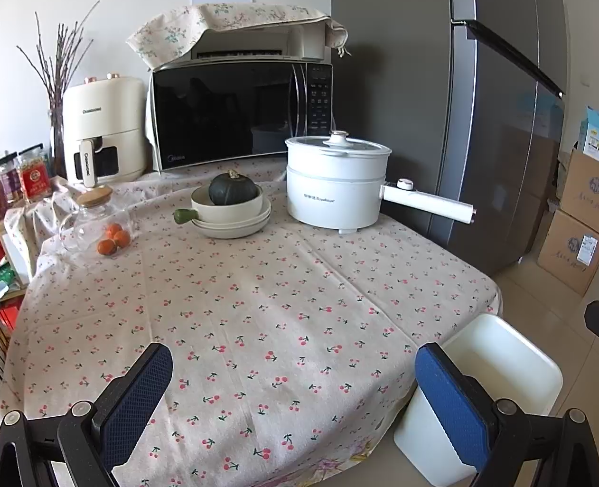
I need to know: is pixel (241, 57) over 400 mm from the camera? Yes or no?
=> Yes.
Check if pixel (70, 158) is closer to camera than pixel (263, 433). Yes or no?
=> No.
In terms of distance to the camera, which is greater: pixel (158, 206) or pixel (278, 262)?
=> Pixel (158, 206).
What depth would a depth sensor at the camera report for pixel (338, 389)?
=> Roughly 281 mm.
How far off is pixel (96, 330) from whoever took this picture?
=> Roughly 336 mm.
what's the real distance pixel (263, 433) to pixel (96, 330)
=> Roughly 285 mm.
